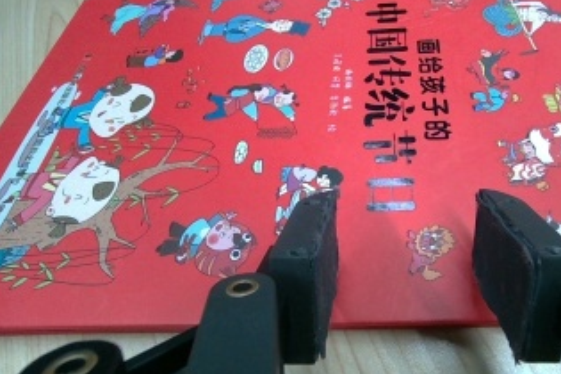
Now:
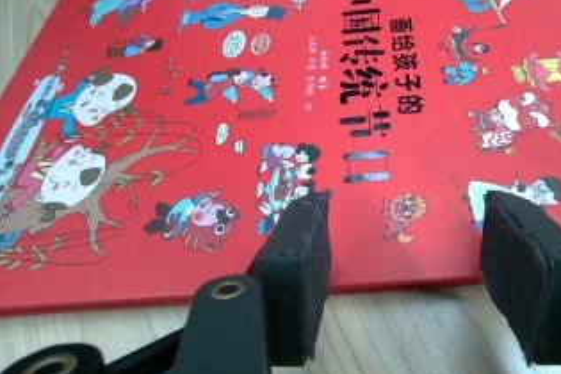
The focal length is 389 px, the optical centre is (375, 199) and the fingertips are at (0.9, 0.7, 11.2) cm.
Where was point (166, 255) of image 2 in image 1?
[178, 280]
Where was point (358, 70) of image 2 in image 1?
[384, 91]
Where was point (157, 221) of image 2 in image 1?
[170, 242]
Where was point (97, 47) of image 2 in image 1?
[116, 55]
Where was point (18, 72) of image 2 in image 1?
[36, 77]
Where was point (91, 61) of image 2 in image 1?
[110, 70]
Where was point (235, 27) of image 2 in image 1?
[258, 41]
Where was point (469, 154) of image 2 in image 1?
[499, 186]
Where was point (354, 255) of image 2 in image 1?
[376, 290]
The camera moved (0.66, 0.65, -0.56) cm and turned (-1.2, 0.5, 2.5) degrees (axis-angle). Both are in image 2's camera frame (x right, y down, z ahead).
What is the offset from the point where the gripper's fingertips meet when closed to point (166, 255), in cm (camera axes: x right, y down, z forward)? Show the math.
In image 1: (178, 280)
Lens distortion: small
With the camera's turn undone = (178, 280) rotated by (1.2, -0.5, -2.5) degrees = (178, 280)
Shift in y = 280 − 255 = 25 px
Pixels from centre = 280 − 199 = 81 px
Depth = (focal length × move down − pixels from centre × move ahead) / shift = (389 × 0.65 − 81 × (-0.56)) / 25 = (252.85 − (-45.36)) / 25 = 298.21 / 25 = 11.9 cm
Right of the camera = (x − centre x) × depth / focal length = (166 − 375) × 11.9 / 389 = -6.4 cm
Down from the camera = (y − centre y) × depth / focal length = (255 − 199) × 11.9 / 389 = 1.7 cm
From the fingertips = (right, down, depth) − fingertips = (-6.4, 1.7, 11.9) − (0.9, 0.7, 11.2) = (-7.3, 1.0, 0.7) cm
Would closing now pinch that exact spot? no
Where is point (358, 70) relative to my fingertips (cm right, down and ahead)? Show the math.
In image 1: (384, 91)
Lens distortion: small
With the camera's turn undone = (384, 91) rotated by (1.2, -0.5, -2.5) degrees = (376, 82)
Shift in x = 376 − 358 = 18 px
Pixels from centre = 376 − 375 = 1 px
Depth = (focal length × move right − pixels from centre × move ahead) / shift = (389 × 0.66 − 1 × (-0.56)) / 18 = (256.74 − (-0.56)) / 18 = 257.3 / 18 = 14.3 cm
Right of the camera = (x − centre x) × depth / focal length = (358 − 375) × 14.3 / 389 = -0.6 cm
Down from the camera = (y − centre y) × depth / focal length = (70 − 199) × 14.3 / 389 = -4.7 cm
From the fingertips = (right, down, depth) − fingertips = (-0.6, -4.7, 14.3) − (0.9, 0.7, 11.2) = (-1.5, -5.4, 3.1) cm
Would closing now pinch that exact spot? no
